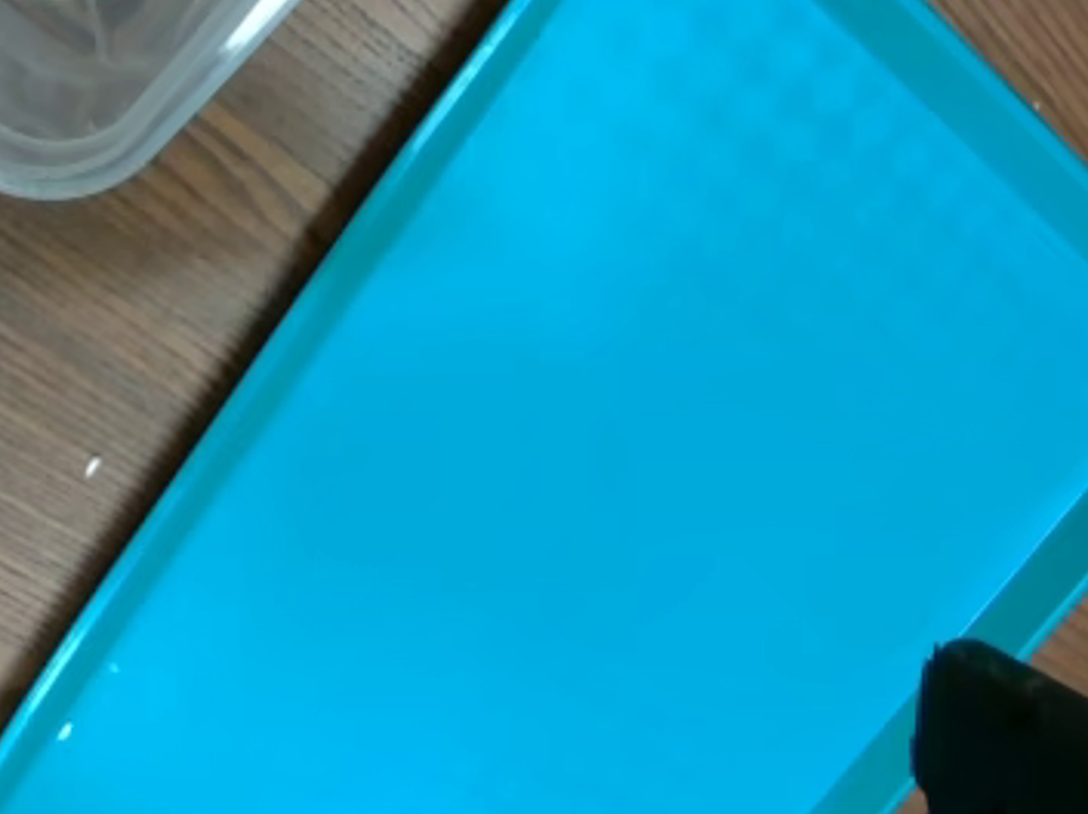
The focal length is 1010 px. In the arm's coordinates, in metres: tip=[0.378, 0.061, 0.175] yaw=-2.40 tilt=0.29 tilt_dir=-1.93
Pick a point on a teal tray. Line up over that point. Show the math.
Teal tray: at (732, 396)
Going straight down, the gripper lands at: (261, 233)
Error right in the picture ~ 0.143 m
Error up in the picture ~ -0.059 m
Picture right, in the arm's axes = (cos(yaw), sin(yaw)) = (cos(-2.40), sin(-2.40)) = (-0.737, -0.675)
Picture up, in the arm's axes = (-sin(yaw), cos(yaw)) = (0.675, -0.737)
Move = error right * picture right + error up * picture up = 0.143 * (-0.737, -0.675) + (-0.059) * (0.675, -0.737) = (-0.145, -0.053) m
Goal = tip + move = (0.378, 0.061) + (-0.145, -0.053) = (0.233, 0.008) m
Length of the move = sqrt((-0.145)**2 + (-0.053)**2) = 0.154 m
Lined up before moving (within 0.02 m)? 0.154 >= 0.02, so no
